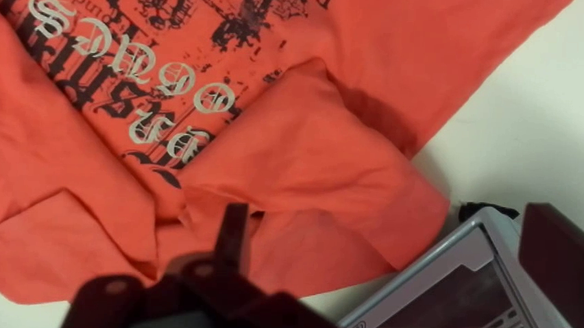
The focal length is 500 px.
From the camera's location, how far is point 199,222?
0.363 metres

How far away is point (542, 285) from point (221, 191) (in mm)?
226

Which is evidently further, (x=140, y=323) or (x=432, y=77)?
(x=432, y=77)

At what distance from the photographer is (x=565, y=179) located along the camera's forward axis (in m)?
0.370

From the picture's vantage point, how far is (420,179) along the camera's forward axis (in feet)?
1.099

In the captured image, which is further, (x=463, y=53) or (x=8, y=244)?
(x=8, y=244)

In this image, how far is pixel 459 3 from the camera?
0.296 m

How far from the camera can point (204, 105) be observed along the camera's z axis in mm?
326

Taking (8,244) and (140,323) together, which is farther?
(8,244)

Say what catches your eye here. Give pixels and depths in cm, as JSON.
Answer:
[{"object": "shirt", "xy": [427, 14], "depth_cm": 29.9}]

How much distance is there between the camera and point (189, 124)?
0.332m

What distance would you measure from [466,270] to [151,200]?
21.9cm

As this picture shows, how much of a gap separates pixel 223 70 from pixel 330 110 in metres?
0.071

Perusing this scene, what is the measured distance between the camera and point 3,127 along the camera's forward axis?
318mm

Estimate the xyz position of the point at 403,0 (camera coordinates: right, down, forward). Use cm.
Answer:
(6.5, -9.6, 29.4)

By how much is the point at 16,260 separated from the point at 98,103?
0.152 m

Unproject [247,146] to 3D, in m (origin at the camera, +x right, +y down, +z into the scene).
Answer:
(-0.029, -0.012, 0.323)

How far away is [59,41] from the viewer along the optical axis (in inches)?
11.81
